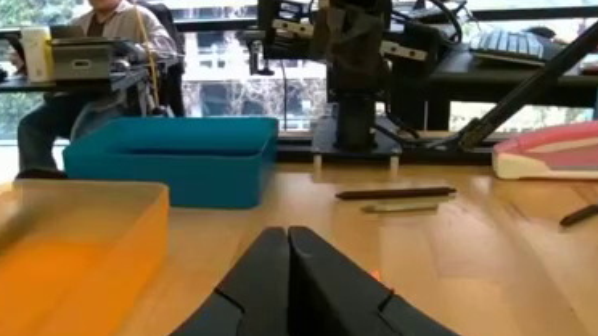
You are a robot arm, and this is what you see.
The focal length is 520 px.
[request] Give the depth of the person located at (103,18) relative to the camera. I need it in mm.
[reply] I'd estimate 2521 mm.
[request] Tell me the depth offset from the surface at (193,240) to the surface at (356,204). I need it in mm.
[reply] It's 88 mm deeper.
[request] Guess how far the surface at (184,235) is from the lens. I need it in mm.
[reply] Roughly 553 mm from the viewpoint.
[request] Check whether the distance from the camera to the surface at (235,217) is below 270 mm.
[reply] no
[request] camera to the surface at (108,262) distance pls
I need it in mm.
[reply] Roughly 380 mm.
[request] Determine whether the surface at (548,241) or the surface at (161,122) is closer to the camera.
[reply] The surface at (548,241), by the look of it.
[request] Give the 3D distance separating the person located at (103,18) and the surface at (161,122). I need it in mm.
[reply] Roughly 2002 mm in a straight line.
